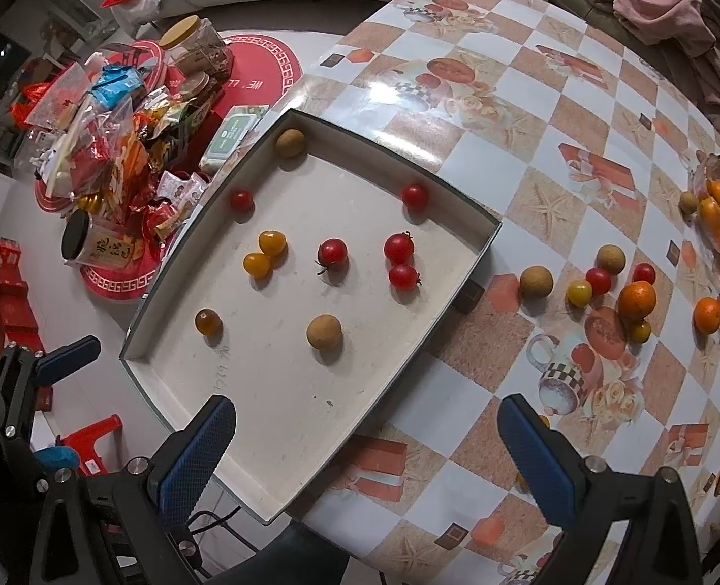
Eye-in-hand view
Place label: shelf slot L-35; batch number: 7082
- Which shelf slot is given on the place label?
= The shelf slot given is L-35.
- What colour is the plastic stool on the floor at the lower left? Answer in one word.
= Red
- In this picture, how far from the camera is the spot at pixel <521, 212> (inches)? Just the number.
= 9.1
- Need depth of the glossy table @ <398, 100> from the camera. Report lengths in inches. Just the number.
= 10.5
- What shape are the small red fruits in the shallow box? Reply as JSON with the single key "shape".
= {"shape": "round"}
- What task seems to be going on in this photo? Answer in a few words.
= Sorting small fruits with a gripper
